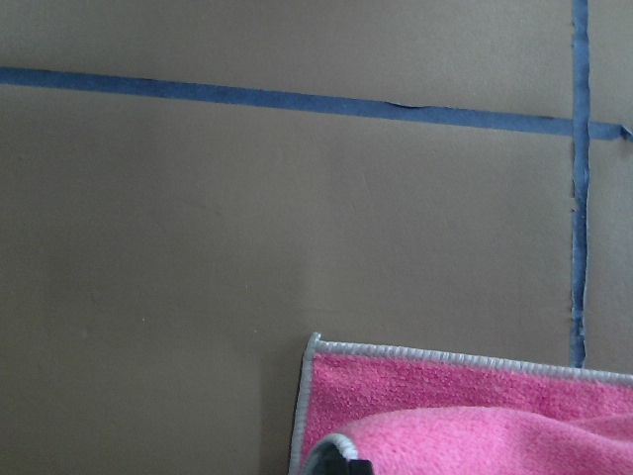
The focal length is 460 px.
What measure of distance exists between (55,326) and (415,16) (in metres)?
0.265

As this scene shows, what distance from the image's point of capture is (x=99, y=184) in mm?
252

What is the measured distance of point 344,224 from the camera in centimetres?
25.3

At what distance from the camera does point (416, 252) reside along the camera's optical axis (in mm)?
252

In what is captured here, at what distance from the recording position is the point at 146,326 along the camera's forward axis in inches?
9.54

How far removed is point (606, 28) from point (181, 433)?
0.334m

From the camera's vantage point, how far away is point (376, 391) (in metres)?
0.238

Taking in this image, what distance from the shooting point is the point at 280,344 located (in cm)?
24.3

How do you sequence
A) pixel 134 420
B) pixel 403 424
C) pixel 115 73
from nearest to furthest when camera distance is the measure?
pixel 403 424
pixel 134 420
pixel 115 73

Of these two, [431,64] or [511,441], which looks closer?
[511,441]

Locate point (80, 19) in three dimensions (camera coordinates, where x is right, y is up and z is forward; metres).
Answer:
(-0.136, 0.127, 0.263)

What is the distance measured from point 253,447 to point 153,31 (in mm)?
236

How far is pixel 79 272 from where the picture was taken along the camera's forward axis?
0.245m

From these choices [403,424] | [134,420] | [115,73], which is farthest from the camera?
[115,73]

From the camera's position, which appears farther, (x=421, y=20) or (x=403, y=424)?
(x=421, y=20)

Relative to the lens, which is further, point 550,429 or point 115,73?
point 115,73

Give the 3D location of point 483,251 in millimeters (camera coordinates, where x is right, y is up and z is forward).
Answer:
(91, -6, 253)

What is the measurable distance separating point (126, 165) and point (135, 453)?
0.152 metres

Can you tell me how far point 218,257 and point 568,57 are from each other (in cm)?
23.4

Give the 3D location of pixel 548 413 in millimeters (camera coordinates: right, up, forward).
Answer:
(121, -90, 240)

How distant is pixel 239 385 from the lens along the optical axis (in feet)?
0.786

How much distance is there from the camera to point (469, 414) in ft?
0.699

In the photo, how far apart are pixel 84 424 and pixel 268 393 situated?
3.75 inches
